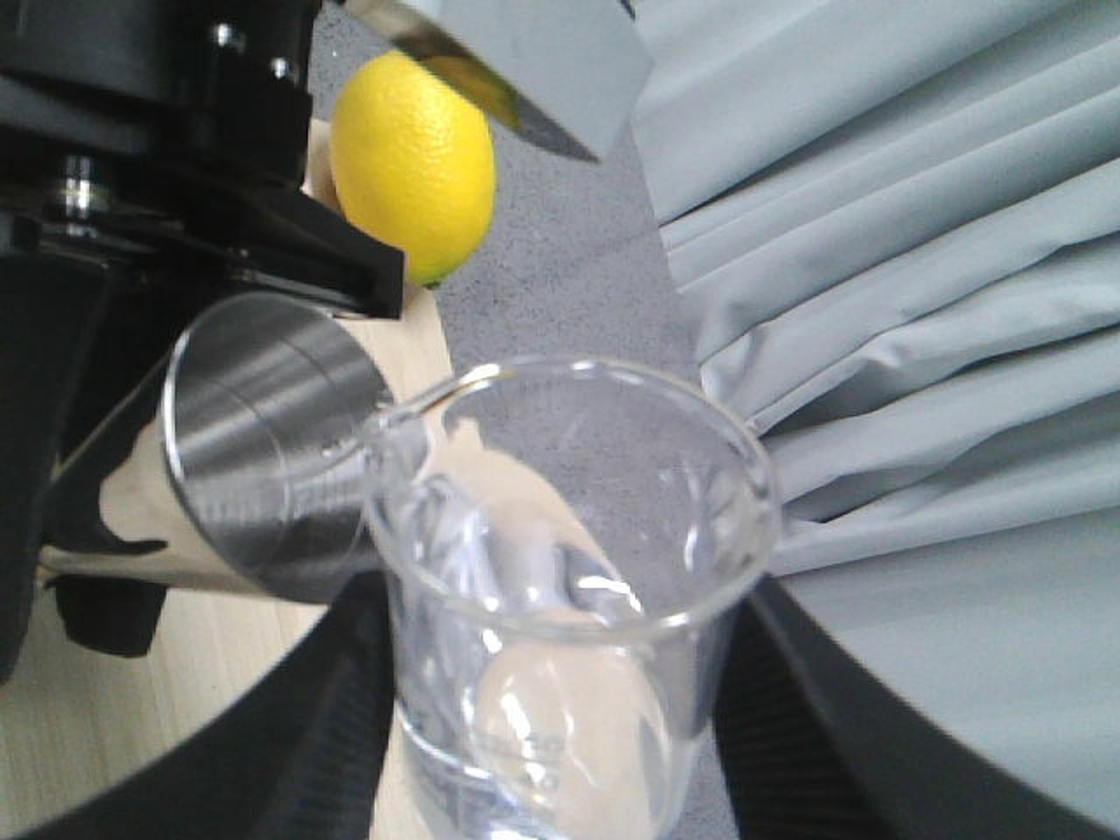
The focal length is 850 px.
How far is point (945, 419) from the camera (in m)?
0.552
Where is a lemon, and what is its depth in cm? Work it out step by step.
Position in the image: (410, 140)
Edges: (340, 93), (485, 234)
Span in the image = √((485 − 340)² + (234 − 93)²) = 202 px
Real span ≈ 7.3 cm
Depth = focal length × real span ÷ span in the image = 850 × 7.3 ÷ 202 = 30.7 cm
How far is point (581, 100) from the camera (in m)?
0.130
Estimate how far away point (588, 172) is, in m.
0.606
